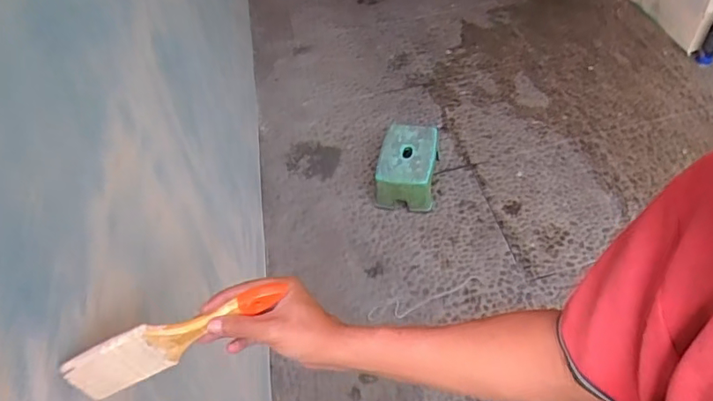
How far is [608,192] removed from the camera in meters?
1.74

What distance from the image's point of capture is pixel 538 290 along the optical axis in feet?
5.18

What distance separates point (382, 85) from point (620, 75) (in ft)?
3.25

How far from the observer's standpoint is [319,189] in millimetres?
1921

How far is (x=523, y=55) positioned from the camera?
2205 millimetres

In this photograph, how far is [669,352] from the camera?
301 millimetres

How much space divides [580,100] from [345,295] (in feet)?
3.90

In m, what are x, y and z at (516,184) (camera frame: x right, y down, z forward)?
(0.557, -0.055, 1.821)

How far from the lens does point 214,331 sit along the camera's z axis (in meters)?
0.54

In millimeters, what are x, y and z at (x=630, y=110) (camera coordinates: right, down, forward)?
(1052, -344, 1950)

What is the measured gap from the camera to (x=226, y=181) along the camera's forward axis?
1392mm

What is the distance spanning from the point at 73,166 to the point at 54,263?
129 millimetres

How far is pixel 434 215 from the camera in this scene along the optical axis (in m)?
1.80

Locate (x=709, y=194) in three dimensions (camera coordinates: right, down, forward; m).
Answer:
(0.173, -0.003, 0.248)

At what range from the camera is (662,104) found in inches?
76.34

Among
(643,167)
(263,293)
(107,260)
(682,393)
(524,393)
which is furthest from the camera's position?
(643,167)

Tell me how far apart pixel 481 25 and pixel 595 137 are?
0.83 meters

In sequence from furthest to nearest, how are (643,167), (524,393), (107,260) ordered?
(643,167) > (107,260) > (524,393)

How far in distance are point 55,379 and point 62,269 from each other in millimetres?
119

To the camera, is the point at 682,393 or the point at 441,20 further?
the point at 441,20

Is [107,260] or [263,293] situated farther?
[107,260]

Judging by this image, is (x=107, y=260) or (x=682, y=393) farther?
(x=107, y=260)

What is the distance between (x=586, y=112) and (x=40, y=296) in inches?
75.03
